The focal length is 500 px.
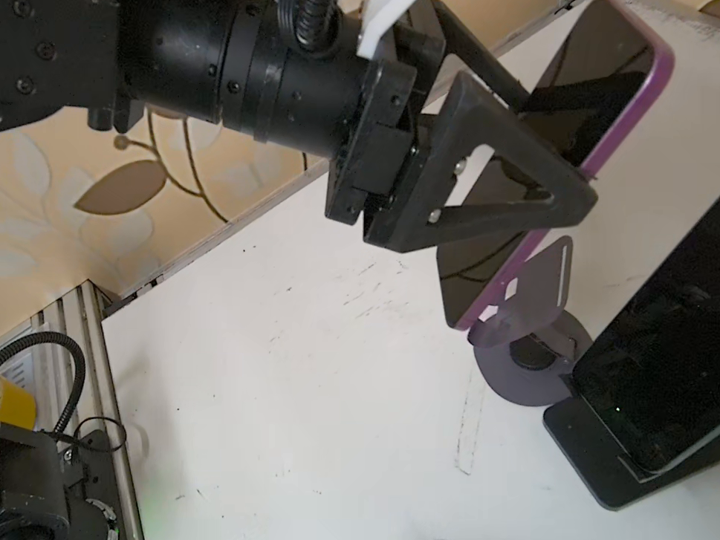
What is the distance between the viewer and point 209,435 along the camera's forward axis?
0.438 metres

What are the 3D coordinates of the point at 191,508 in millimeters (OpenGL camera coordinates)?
(-145, -192, -403)

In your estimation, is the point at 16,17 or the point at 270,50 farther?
the point at 270,50

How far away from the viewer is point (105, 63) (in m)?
0.171

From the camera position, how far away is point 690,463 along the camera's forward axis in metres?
0.359

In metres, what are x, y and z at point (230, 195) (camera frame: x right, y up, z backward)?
(-0.168, 0.089, -0.625)

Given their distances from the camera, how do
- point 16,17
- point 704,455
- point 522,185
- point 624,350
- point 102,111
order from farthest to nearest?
point 704,455 > point 624,350 > point 522,185 > point 102,111 > point 16,17

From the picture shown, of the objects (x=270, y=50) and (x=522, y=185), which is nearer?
(x=270, y=50)

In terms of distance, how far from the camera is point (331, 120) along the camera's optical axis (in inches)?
8.15

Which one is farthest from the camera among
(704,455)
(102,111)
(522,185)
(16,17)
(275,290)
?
(275,290)

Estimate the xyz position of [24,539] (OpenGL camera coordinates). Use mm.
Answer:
(-230, -174, -299)

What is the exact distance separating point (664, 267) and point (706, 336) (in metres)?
0.038

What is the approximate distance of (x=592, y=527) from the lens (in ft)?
1.153

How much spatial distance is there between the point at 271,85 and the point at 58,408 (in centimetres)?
46.3

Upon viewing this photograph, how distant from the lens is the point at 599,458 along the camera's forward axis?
368 millimetres

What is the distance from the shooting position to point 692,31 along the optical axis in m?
0.570

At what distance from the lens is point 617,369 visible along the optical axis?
0.334 m

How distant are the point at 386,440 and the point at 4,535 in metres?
0.290

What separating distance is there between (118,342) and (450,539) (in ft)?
1.260

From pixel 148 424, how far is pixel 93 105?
0.362m

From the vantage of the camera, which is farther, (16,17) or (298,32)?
(298,32)

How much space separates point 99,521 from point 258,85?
1.207 ft

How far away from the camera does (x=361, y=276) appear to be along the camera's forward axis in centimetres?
50.0
